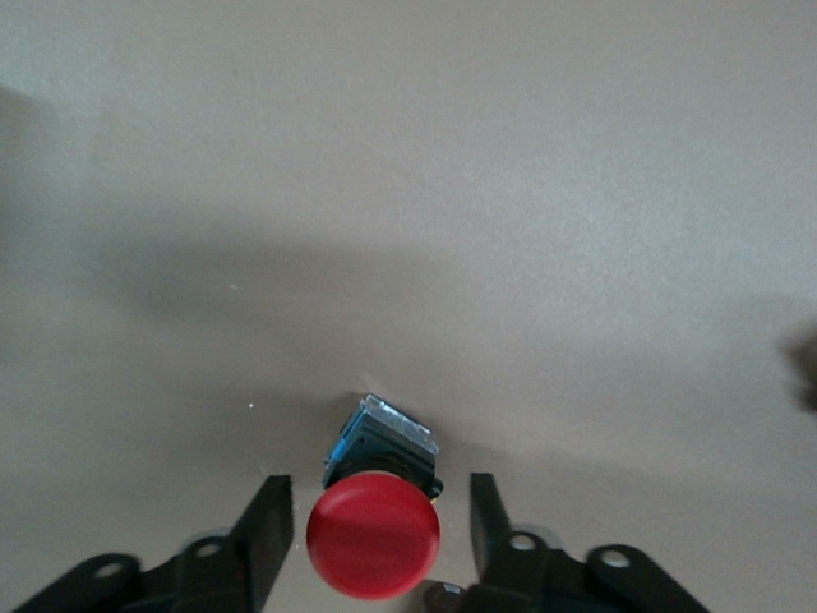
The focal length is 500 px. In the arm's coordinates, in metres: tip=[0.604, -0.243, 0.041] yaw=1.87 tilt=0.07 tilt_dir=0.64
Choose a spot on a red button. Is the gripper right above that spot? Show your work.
Red button: pixel (374, 535)
Spot straight below the gripper: (381, 499)
Offset right in the picture: about -0.001 m
Offset up in the picture: about 0.004 m
Picture right, in the arm's axes = (cos(yaw), sin(yaw)) = (cos(1.87), sin(1.87)) = (-0.295, 0.956)
Picture up, in the arm's axes = (-sin(yaw), cos(yaw)) = (-0.956, -0.295)
Move = offset right * picture right + offset up * picture up = -0.001 * (-0.295, 0.956) + 0.004 * (-0.956, -0.295) = (-0.004, -0.002) m
New position = tip + move = (0.604, -0.243) + (-0.004, -0.002) = (0.600, -0.245) m
Length of the move = sqrt((-0.004)^2 + (-0.002)^2) = 0.004 m
Lined up (within 0.02 m)? 0.004 < 0.02, so yes
